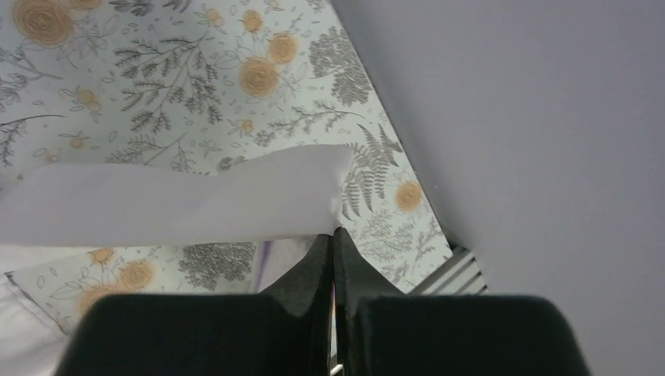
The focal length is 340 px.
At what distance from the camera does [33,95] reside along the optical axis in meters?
0.288

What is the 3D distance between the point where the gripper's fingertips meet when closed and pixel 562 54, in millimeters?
206

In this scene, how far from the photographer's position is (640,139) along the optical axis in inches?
8.67

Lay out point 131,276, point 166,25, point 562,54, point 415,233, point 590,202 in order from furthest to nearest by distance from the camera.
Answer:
point 415,233 → point 131,276 → point 166,25 → point 590,202 → point 562,54

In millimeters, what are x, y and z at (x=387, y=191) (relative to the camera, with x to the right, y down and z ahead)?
(66, -1, 437)

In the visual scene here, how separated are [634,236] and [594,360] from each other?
0.251m

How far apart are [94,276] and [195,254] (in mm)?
94

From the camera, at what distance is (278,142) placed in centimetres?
37.4

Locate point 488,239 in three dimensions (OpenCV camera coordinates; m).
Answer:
(0.206, 0.064, 0.455)

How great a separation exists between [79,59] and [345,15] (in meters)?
0.263

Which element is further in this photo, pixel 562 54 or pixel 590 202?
pixel 590 202

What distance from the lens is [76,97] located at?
0.983 ft

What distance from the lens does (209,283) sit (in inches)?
14.68

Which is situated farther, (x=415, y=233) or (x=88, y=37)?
(x=415, y=233)

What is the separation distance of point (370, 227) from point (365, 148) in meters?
0.102

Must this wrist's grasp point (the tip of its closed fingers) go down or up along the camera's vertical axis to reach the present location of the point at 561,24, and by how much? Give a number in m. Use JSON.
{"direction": "up", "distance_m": 0.126}

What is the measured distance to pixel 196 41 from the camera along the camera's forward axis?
327mm

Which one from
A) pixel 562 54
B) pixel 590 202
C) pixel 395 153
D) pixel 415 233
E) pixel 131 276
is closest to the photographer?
pixel 562 54

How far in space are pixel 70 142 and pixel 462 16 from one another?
14.09 inches

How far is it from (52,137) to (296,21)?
0.840 ft

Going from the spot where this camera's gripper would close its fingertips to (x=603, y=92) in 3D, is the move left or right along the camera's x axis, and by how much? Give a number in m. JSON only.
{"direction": "right", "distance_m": 0.177}

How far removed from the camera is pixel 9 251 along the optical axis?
11.31 inches

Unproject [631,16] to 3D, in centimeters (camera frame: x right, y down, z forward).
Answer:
(16.3, -9.7, 18.5)

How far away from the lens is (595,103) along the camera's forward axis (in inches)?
9.01

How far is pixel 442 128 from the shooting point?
390 mm

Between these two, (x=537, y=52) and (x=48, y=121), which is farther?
(x=48, y=121)

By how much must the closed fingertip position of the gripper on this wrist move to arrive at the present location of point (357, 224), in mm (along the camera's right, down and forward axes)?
(28, 23, 279)
